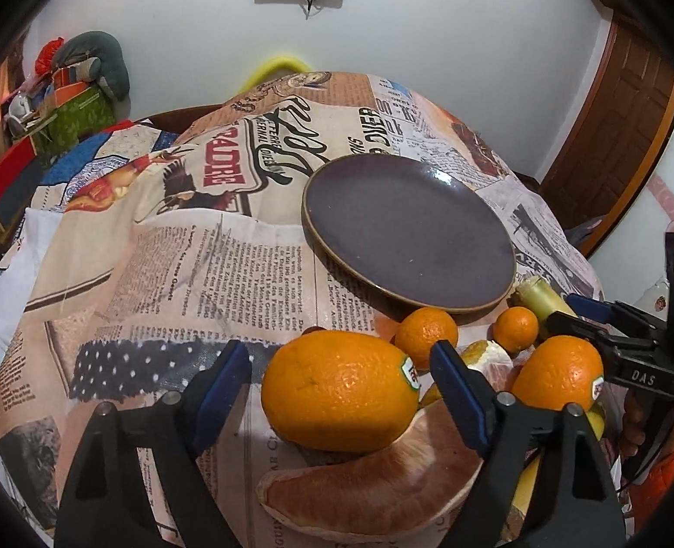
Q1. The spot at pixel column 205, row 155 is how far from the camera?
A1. 9.3 inches

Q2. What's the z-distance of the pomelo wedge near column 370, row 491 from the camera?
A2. 3.1 inches

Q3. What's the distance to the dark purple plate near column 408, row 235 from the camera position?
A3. 8.6 inches

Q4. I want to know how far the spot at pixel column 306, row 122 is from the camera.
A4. 14.2 inches

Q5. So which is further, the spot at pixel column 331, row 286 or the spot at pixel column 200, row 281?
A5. the spot at pixel column 331, row 286

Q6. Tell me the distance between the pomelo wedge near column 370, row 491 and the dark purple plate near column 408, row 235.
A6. 7.4 inches

